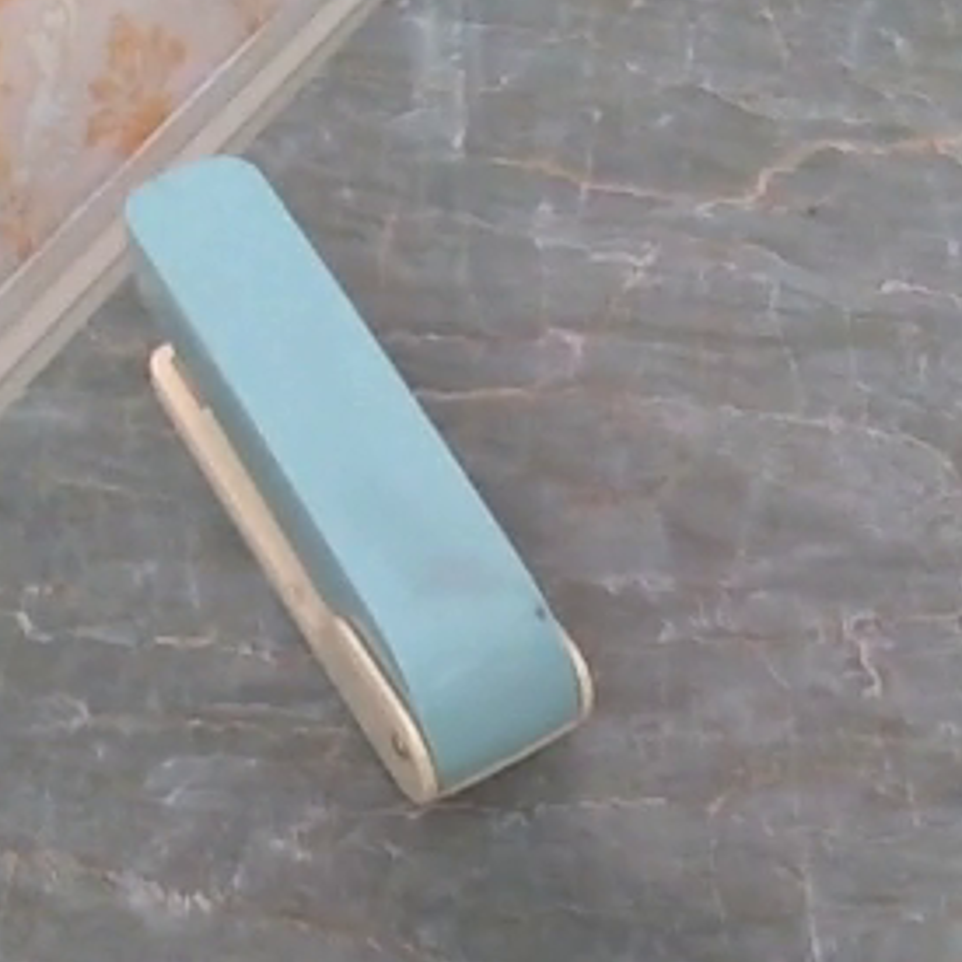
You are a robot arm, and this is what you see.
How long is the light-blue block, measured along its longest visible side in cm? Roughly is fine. about 15 cm
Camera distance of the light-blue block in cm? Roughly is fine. about 27 cm
